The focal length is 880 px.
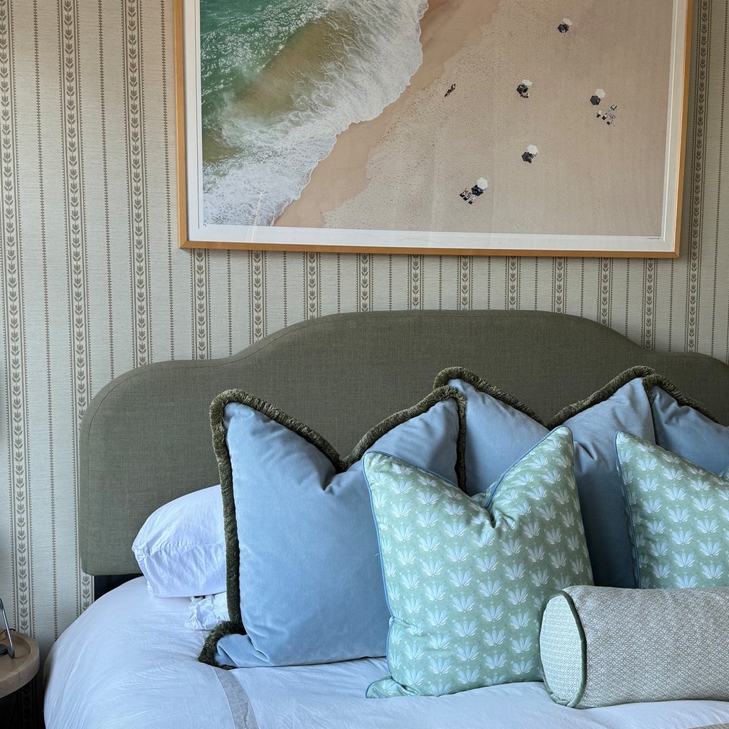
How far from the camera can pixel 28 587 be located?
2.08m

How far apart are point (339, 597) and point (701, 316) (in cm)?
150

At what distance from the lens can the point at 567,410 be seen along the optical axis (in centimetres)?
186

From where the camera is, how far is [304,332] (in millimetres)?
2107

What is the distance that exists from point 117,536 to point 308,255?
797mm

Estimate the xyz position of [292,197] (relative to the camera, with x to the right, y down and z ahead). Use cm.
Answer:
(-17, -41, 213)

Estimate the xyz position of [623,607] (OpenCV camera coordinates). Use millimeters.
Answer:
(403, 378, 1361)

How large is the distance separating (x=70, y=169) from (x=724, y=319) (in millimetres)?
1815

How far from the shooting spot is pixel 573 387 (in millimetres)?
2284

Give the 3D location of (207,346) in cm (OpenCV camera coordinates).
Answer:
(-38, -4, 215)

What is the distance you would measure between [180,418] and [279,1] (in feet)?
3.31

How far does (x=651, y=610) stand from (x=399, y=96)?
138cm

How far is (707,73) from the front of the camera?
243 centimetres

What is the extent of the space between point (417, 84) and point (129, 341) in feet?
3.11

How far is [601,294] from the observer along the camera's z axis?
241 centimetres

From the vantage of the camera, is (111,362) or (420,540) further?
(111,362)

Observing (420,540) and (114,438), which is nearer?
(420,540)

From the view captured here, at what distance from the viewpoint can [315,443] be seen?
1647 millimetres

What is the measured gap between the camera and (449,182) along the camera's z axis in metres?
2.23

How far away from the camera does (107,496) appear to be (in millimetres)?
2004
